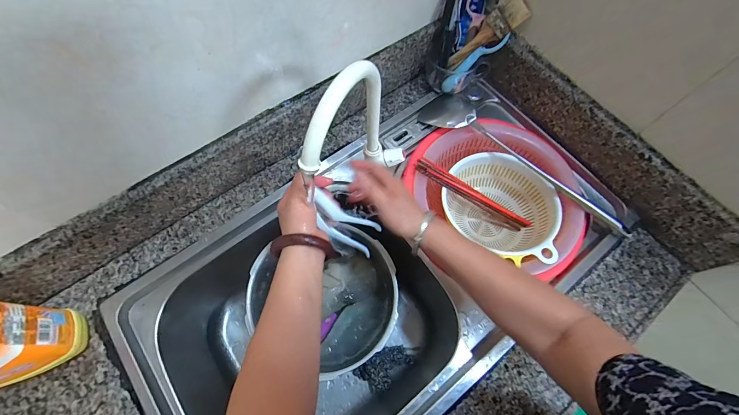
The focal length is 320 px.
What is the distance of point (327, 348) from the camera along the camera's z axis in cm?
64.3

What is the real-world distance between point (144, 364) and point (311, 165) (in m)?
0.411

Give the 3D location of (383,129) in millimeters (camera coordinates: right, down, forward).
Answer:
(27, -153, 632)

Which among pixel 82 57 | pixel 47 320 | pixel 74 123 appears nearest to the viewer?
pixel 82 57

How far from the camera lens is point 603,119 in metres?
0.543

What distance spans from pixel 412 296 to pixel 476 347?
22.1 cm

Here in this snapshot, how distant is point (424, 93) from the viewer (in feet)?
2.223

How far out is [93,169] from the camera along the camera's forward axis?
0.412 meters

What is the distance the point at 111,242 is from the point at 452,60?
26.31 inches

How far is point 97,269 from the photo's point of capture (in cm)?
52.3

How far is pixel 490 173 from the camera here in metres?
0.667

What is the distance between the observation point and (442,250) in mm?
419

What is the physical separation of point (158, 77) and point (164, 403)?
0.437 m

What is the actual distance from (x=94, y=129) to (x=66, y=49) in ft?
0.322

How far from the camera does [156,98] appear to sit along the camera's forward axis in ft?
1.286

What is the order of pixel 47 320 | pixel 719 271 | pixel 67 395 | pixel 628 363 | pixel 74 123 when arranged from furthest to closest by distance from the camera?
1. pixel 719 271
2. pixel 67 395
3. pixel 47 320
4. pixel 74 123
5. pixel 628 363

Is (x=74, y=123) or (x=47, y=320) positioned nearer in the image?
(x=74, y=123)

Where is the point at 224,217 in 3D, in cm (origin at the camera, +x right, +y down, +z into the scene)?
(-25.2, 1.7, 56.3)

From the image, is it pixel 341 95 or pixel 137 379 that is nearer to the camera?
pixel 341 95

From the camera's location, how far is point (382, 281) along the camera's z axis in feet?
2.234

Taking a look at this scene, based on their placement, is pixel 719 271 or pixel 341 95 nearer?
pixel 341 95

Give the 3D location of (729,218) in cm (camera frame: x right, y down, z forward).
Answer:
(52.0, 1.5, 46.7)

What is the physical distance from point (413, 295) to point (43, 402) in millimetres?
611
